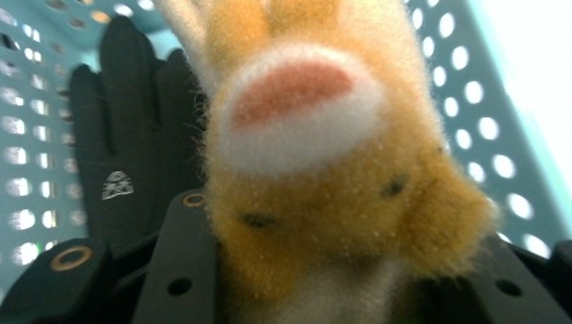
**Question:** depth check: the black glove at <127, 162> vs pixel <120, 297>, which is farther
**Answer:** black glove at <127, 162>

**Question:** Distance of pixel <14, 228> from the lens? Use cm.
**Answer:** 12.8

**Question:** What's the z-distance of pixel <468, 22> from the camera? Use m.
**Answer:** 0.108

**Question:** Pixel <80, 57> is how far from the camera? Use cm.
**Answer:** 19.2

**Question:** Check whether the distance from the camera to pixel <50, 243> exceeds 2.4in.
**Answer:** yep

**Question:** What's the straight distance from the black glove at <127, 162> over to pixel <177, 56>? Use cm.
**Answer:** 7.3

